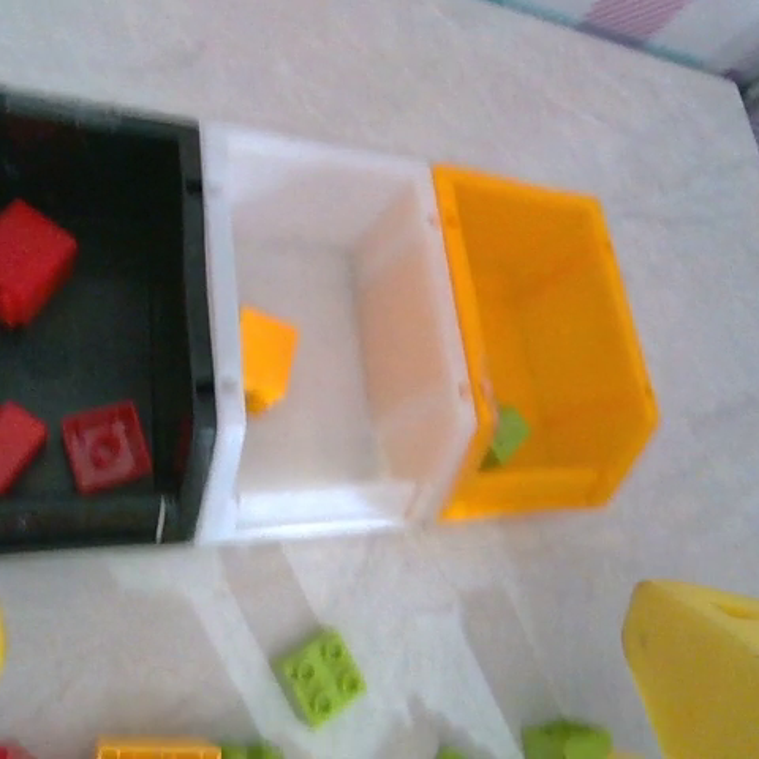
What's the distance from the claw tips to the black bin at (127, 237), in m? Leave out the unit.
0.27

